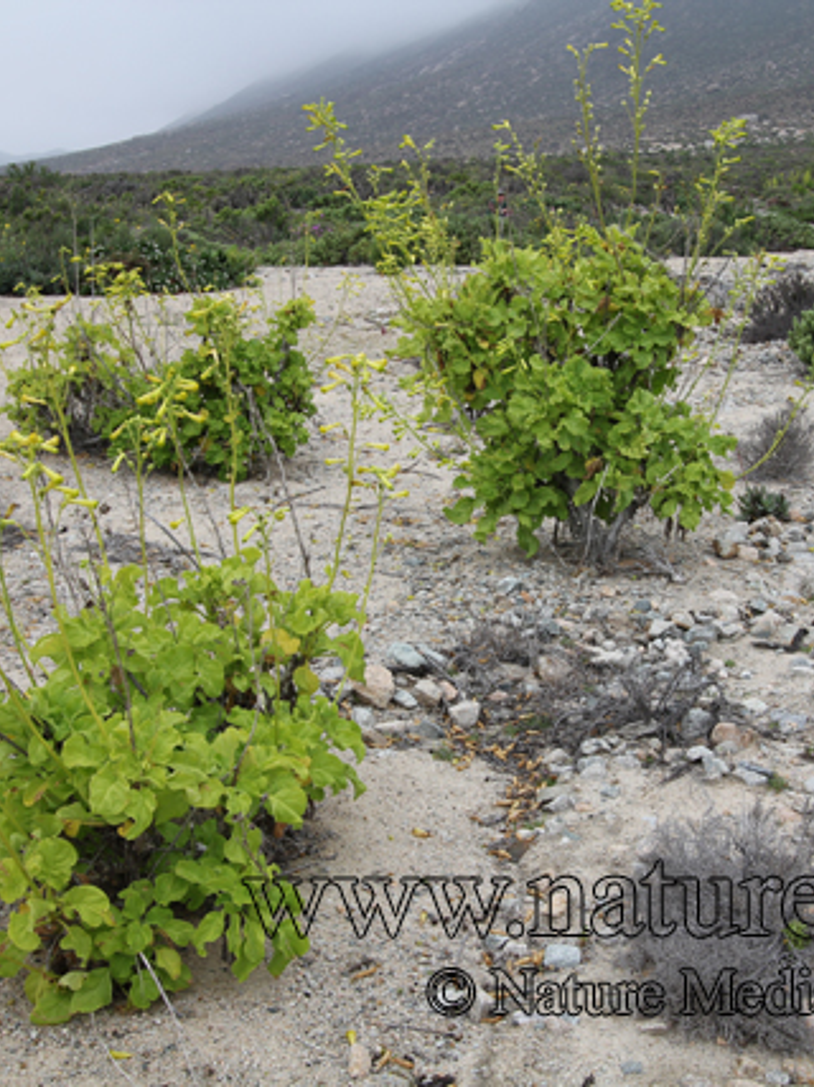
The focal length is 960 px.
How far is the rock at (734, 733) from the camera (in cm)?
296.7
